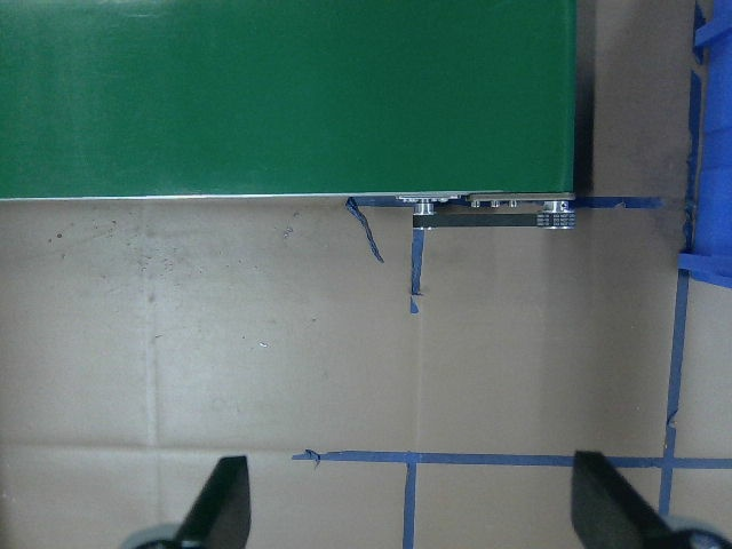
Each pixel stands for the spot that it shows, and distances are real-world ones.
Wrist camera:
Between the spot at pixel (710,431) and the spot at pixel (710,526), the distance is 9.4 centimeters.
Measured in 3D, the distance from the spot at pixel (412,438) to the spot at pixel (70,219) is 37.5 centimeters.
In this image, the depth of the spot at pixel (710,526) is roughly 50.0 centimeters.
